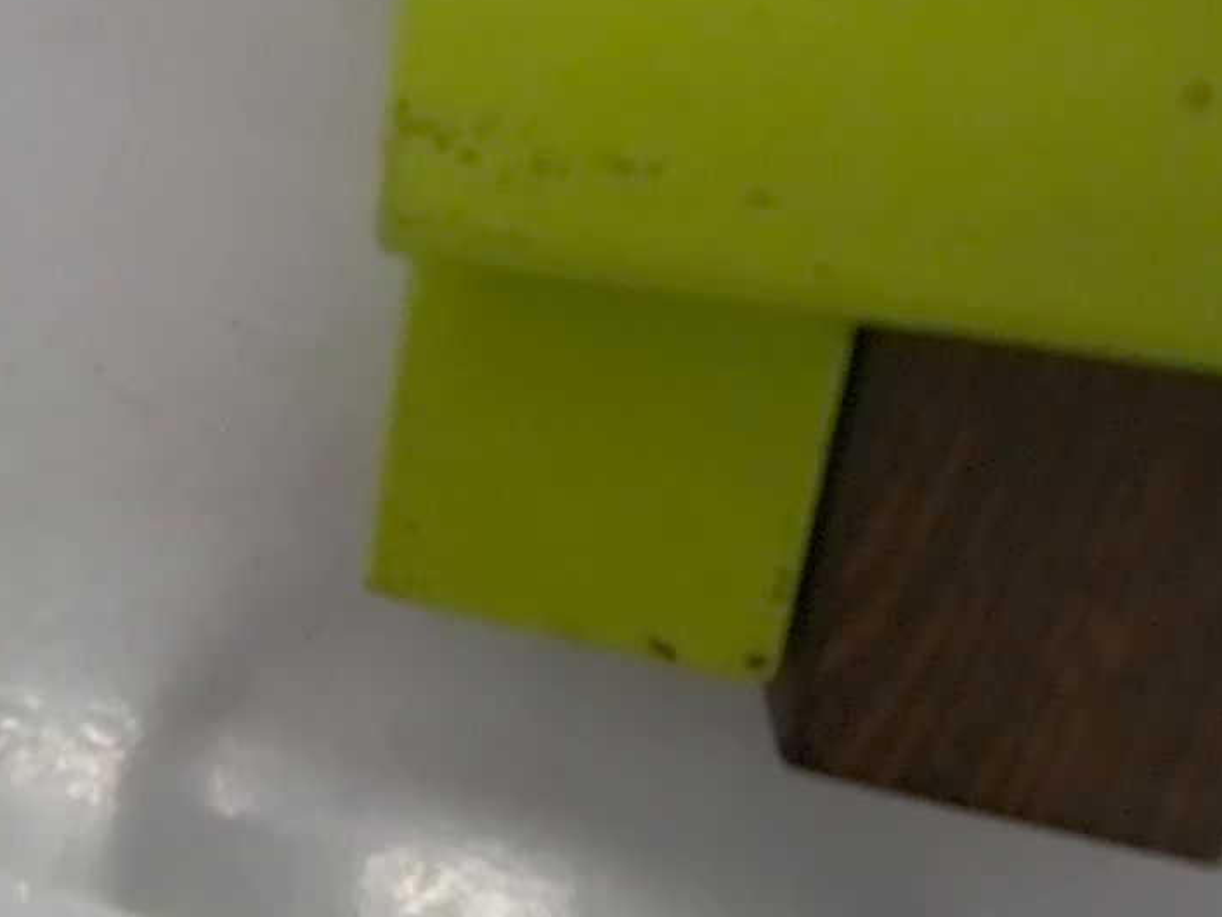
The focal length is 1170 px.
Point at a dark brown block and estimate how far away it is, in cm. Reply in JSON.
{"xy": [1068, 588], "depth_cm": 7.4}
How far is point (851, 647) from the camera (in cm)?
7.7
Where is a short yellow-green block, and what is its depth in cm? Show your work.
Pixel: (600, 461)
Edge pixels: (386, 441), (814, 504)
Size in the image = √((814 - 386)² + (504 - 441)²) = 433 px
Real size ≈ 2.9 cm
Depth = focal length · real size / size in the image = 1170 · 2.9 / 433 = 7.8 cm
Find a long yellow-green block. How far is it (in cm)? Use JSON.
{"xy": [1068, 11], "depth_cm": 5.5}
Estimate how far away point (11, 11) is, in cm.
9.5
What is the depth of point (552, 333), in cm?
7.6
